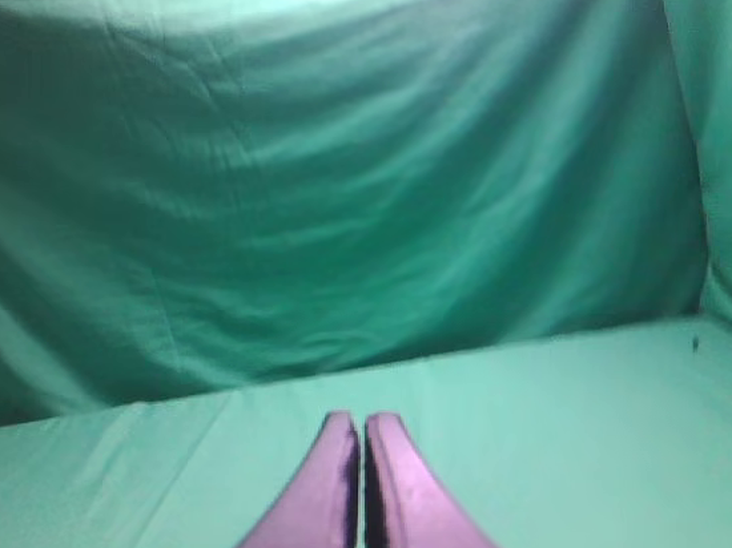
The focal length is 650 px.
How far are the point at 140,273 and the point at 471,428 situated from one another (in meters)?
0.424

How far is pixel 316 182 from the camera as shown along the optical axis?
675 mm

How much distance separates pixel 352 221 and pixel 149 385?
32.9 cm

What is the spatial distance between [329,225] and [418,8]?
229mm

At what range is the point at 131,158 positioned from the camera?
2.334 feet

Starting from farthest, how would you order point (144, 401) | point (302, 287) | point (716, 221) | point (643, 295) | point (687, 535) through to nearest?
point (144, 401), point (302, 287), point (643, 295), point (716, 221), point (687, 535)

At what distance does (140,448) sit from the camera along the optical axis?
0.668 m

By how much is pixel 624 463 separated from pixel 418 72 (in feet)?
1.269

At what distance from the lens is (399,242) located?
67.9 centimetres

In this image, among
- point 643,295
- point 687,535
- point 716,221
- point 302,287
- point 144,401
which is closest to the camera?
point 687,535

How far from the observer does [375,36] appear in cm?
62.3

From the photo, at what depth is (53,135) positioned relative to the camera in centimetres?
72.2

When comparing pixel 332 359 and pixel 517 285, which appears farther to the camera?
pixel 332 359

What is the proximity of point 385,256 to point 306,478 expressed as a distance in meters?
0.599

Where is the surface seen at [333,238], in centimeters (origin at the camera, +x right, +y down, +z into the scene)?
(-3.5, -3.7, 69.0)

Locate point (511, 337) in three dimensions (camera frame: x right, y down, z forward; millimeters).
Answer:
(152, 66, 683)

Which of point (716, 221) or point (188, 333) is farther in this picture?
point (188, 333)

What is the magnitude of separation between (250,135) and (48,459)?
405 mm

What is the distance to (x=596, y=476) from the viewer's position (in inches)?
17.79

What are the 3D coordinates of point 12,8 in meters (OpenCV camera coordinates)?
(-0.375, -0.282, 0.693)

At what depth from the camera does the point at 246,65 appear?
2.147 feet

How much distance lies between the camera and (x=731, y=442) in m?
0.450

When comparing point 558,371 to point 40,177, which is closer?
point 558,371
